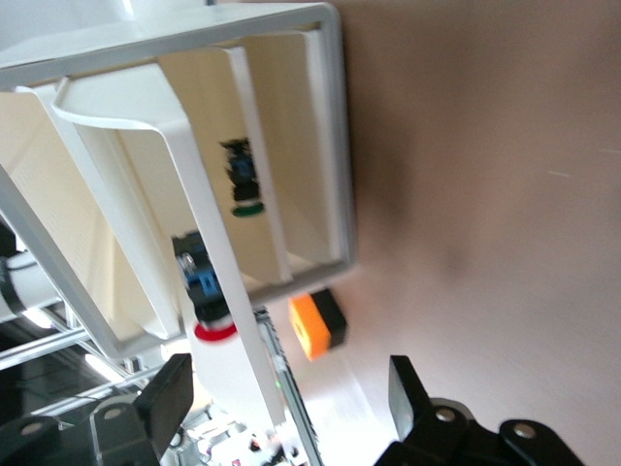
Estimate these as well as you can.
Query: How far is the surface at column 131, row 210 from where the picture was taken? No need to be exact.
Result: around 13 in
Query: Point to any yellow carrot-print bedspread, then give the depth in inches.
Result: I don't see any yellow carrot-print bedspread in this image.
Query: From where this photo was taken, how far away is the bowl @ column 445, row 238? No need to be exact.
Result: This photo doesn't show any bowl.
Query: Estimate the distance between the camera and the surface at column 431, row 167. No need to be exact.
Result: around 10 in
